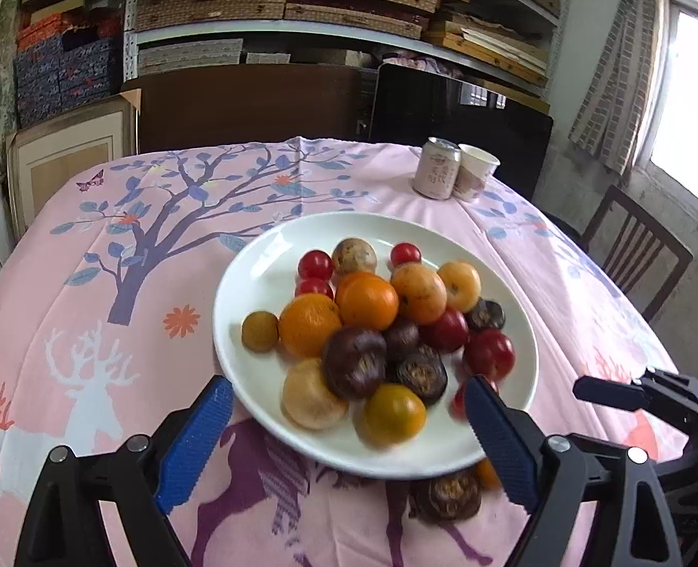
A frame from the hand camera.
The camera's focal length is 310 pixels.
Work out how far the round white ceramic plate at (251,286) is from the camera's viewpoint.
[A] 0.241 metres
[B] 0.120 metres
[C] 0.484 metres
A
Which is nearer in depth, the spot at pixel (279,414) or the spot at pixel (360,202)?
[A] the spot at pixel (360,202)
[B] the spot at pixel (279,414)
B
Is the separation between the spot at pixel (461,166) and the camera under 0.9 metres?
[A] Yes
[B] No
A
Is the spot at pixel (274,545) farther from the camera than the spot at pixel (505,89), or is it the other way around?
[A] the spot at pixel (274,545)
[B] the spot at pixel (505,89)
B
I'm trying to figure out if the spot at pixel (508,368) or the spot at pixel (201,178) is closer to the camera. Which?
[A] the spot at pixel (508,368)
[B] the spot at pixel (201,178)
A
